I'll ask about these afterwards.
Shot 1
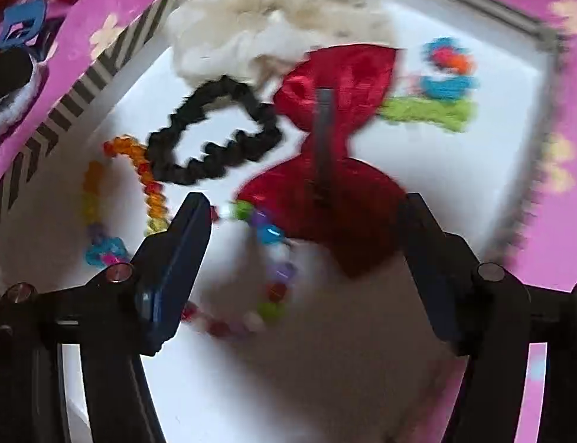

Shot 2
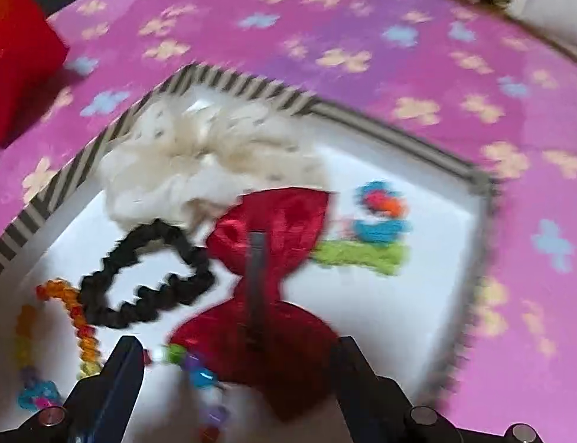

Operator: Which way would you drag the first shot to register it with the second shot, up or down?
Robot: Down
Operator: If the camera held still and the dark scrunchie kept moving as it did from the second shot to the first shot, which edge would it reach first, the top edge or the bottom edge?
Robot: The top edge
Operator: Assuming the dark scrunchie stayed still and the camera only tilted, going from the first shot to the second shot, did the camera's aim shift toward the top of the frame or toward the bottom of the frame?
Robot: Toward the top of the frame
